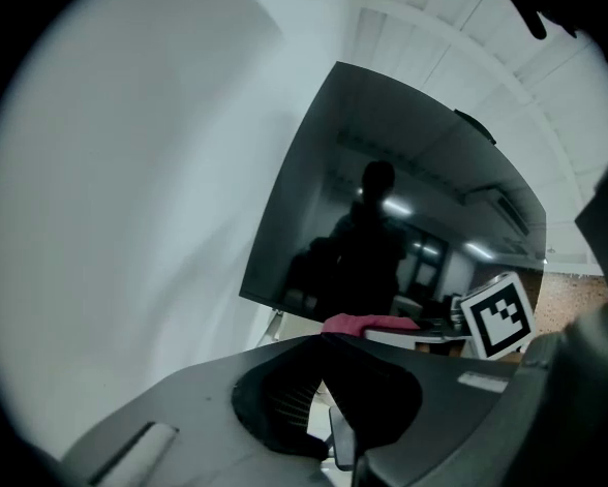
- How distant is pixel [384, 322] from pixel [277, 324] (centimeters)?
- 197.8 cm
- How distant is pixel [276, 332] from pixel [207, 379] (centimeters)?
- 196.7 cm
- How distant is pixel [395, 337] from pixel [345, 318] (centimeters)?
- 8.0 cm
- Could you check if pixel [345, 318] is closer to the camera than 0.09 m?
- No
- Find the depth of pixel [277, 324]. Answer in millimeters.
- 1860 mm
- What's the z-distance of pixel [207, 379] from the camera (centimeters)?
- 5.2 cm
